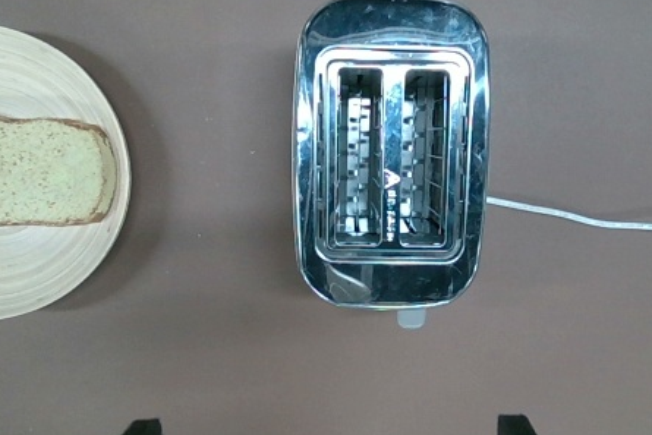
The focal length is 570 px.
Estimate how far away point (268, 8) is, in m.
0.602
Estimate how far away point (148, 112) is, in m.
0.615
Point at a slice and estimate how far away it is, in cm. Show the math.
Location: (47, 170)
Endpoints: (46, 119), (46, 224)
Size in the image = 224 - 119 = 105 px
Actual size ≈ 11.0 cm
Distance = focal length * actual size / size in the image = 570 * 11.0 / 105 = 59.7 cm
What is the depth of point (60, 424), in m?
0.658
